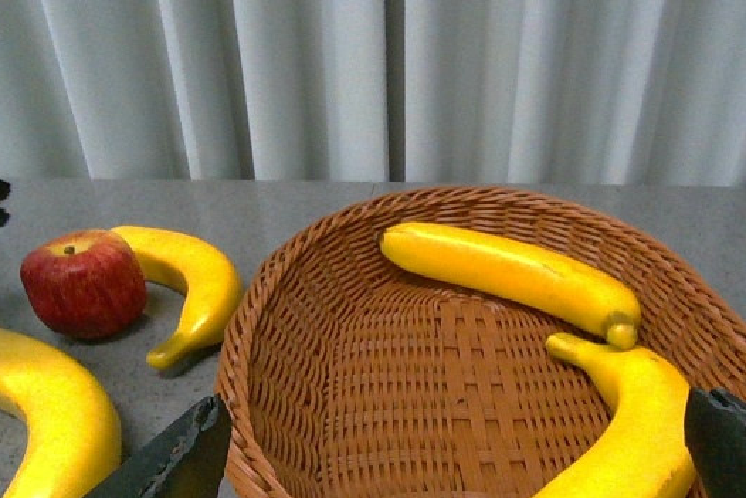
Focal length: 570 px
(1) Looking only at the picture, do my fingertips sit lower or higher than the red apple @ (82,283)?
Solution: lower
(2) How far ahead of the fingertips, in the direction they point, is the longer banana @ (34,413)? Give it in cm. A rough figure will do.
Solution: 12 centimetres
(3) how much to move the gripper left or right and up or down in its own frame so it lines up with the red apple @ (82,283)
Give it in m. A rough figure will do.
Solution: 0.20 metres left, 0.11 metres down
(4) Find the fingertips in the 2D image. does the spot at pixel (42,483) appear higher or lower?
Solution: lower
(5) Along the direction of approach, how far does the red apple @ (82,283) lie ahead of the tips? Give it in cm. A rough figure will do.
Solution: 22 centimetres
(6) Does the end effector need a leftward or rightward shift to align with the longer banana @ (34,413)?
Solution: left
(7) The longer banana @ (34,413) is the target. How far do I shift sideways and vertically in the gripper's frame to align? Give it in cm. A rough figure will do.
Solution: 18 centimetres left, 12 centimetres down
